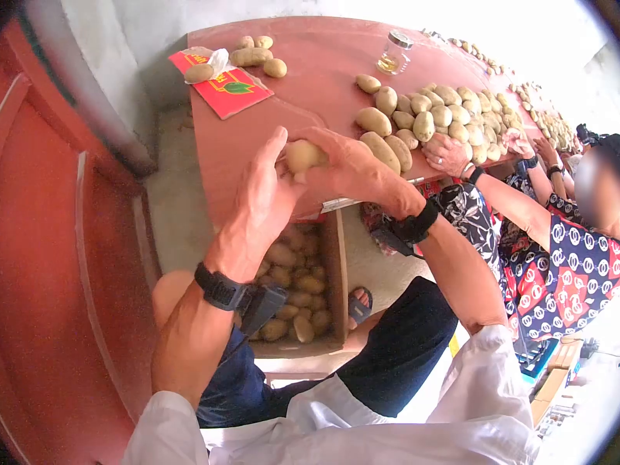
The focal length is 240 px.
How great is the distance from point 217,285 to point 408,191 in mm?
241

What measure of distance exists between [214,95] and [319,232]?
1.671ft

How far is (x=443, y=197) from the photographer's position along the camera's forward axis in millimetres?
500

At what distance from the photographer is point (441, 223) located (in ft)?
0.842

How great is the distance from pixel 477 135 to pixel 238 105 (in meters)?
0.617

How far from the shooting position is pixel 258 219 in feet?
0.802

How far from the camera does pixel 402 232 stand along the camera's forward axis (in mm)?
322

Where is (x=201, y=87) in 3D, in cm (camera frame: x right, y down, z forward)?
(-25.9, -35.3, 45.4)

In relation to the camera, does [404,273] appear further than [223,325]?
Yes

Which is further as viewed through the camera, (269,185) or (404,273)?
(404,273)

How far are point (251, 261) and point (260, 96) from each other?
0.404m

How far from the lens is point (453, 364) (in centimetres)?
25.8

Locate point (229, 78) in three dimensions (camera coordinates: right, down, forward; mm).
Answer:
(-194, -378, 470)

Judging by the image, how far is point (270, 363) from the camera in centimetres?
70.0

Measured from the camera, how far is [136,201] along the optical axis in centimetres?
64.3

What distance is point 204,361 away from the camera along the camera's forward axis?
0.235 metres

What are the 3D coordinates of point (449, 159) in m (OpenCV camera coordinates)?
(0.336, -0.175, 0.482)

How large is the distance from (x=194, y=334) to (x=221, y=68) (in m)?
0.573

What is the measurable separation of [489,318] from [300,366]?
2.109 feet

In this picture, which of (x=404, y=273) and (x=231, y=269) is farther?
(x=404, y=273)

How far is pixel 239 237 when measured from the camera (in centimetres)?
23.8
